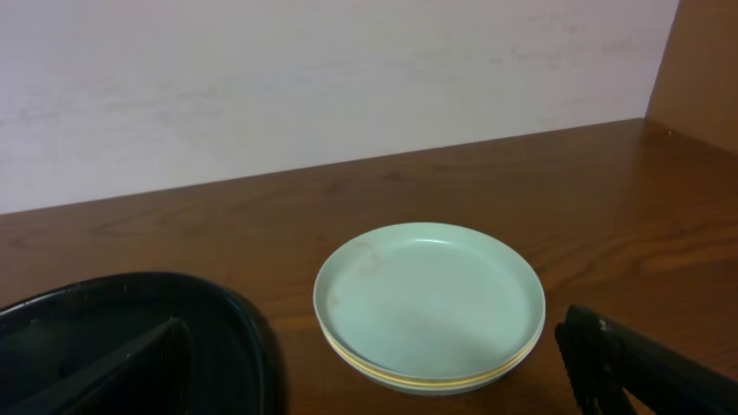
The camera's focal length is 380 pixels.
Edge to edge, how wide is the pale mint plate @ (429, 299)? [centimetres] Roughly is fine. 18 centimetres
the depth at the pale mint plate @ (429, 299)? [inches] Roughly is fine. 13 inches
